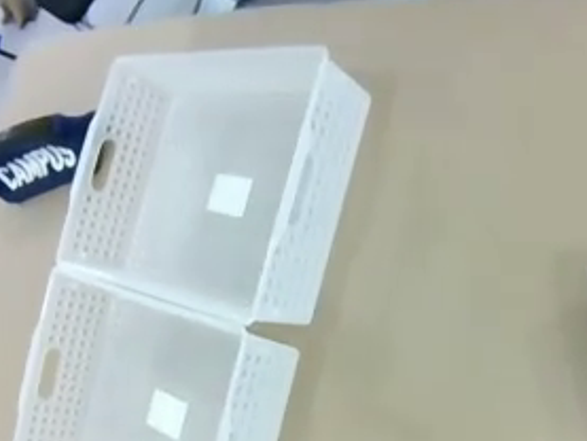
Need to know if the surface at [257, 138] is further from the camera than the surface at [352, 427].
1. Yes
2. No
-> 1.
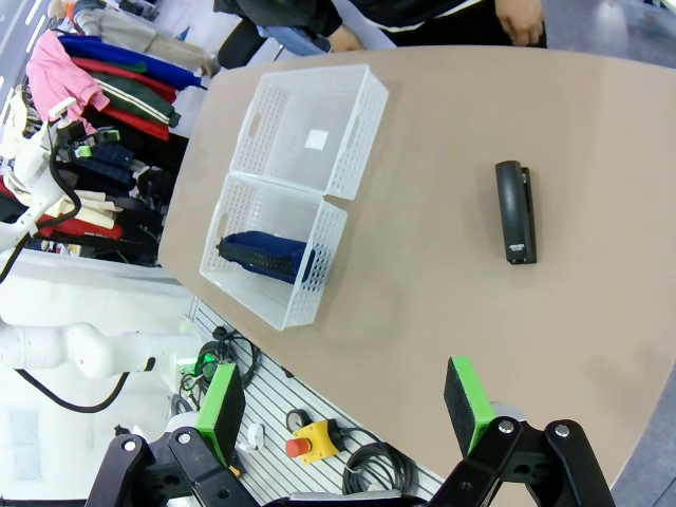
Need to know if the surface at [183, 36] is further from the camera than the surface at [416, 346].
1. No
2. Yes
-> 2.
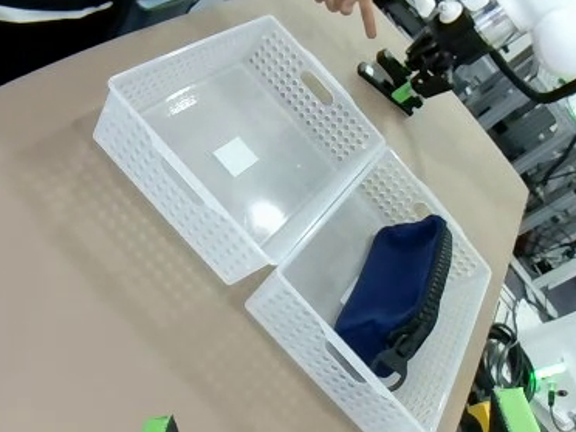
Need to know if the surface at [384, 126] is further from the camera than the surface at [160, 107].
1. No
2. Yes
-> 2.
